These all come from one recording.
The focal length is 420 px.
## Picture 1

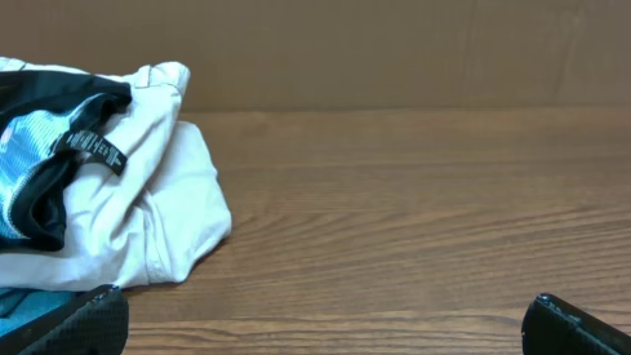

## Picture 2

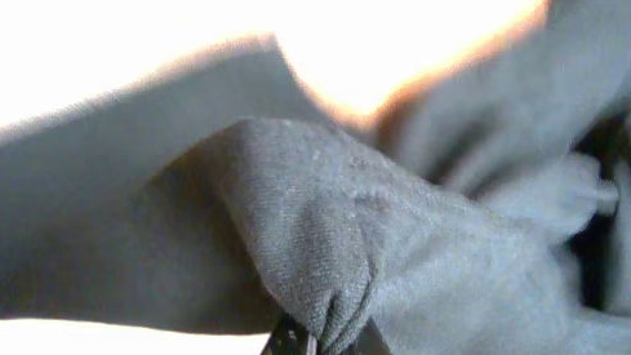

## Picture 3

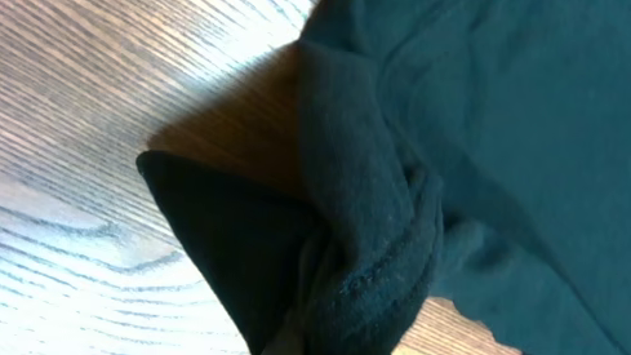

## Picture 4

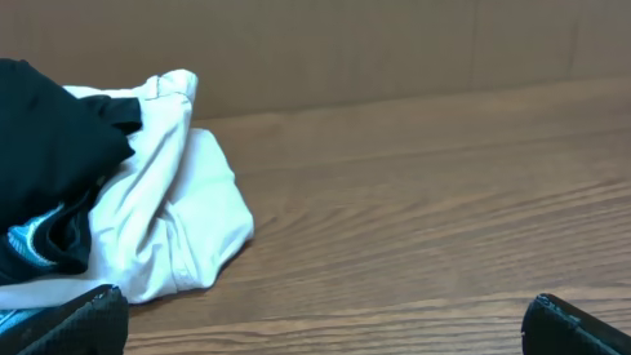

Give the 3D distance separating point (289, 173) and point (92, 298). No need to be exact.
38 cm

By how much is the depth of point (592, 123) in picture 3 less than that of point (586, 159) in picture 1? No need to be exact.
17 cm

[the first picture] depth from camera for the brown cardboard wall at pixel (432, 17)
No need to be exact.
55 cm

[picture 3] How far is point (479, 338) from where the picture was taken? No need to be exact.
32 cm

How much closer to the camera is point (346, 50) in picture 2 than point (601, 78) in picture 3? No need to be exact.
8 cm

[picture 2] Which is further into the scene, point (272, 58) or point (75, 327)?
point (272, 58)

